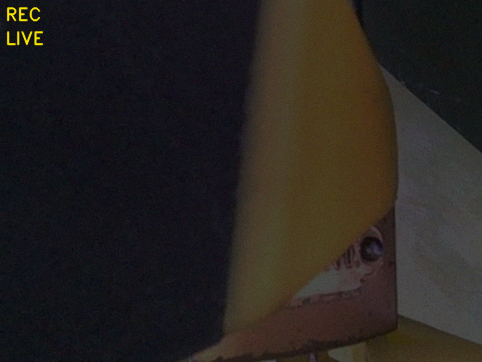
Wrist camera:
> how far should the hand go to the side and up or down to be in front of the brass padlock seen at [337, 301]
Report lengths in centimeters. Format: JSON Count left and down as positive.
{"left_cm": -0.4, "down_cm": -2.0}
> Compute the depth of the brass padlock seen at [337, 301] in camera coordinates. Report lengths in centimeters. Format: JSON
{"answer_cm": 7.2}
